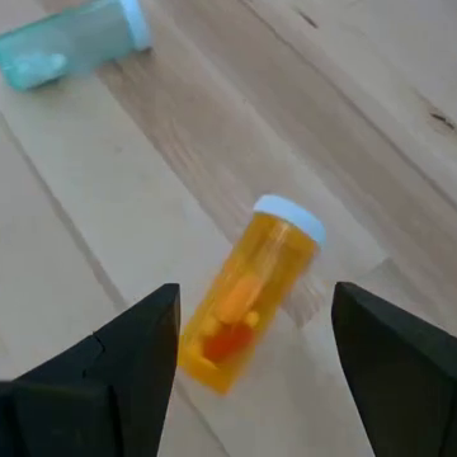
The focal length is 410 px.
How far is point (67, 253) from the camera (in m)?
0.15
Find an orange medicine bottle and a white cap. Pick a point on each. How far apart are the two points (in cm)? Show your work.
Orange medicine bottle: pixel (278, 246), depth ≈ 12.9 cm
White cap: pixel (272, 205), depth ≈ 13.3 cm
Difference in the image plane ≈ 1.3 cm
Depth difference = 13.3 - 12.9 = 0.4 cm
Straight-line distance = √(difference in the image plane² + depth difference²) = √(1.3² + 0.4²) = 1.4 cm
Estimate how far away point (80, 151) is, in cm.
16.9
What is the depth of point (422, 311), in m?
0.14
